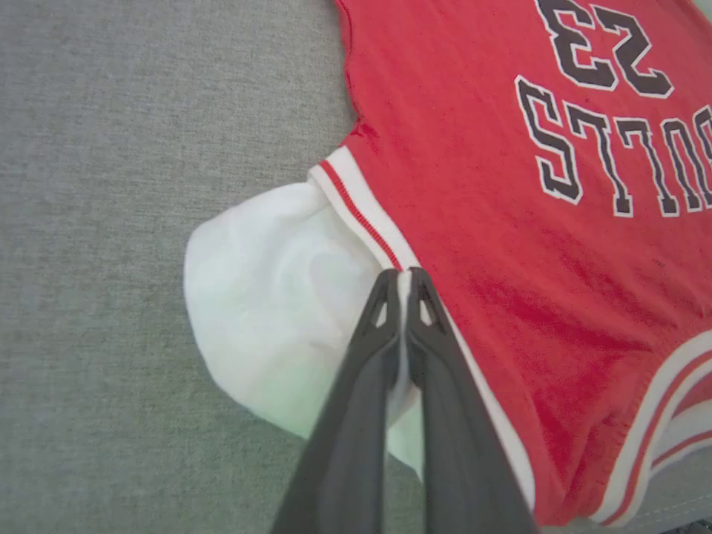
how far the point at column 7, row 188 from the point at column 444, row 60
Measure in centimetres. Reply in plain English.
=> The Euclidean distance from the point at column 7, row 188 to the point at column 444, row 60 measures 18.0 centimeters.
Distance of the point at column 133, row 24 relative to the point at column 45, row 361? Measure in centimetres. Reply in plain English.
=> distance from the point at column 45, row 361 to the point at column 133, row 24 is roughly 12.9 centimeters
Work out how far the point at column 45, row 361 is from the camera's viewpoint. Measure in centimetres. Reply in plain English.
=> From the viewpoint of this photo, the point at column 45, row 361 is 11.5 centimeters away.
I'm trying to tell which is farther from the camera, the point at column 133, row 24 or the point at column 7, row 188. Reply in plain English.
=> Checking the point at column 133, row 24 against the point at column 7, row 188, the farther from the camera turns out to be the point at column 133, row 24.
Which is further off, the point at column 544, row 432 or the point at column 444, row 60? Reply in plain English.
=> In this photo, of the point at column 544, row 432 and the point at column 444, row 60, the more distant one is the point at column 444, row 60.
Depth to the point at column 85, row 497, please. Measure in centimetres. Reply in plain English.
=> The depth of the point at column 85, row 497 is 11.1 centimeters.
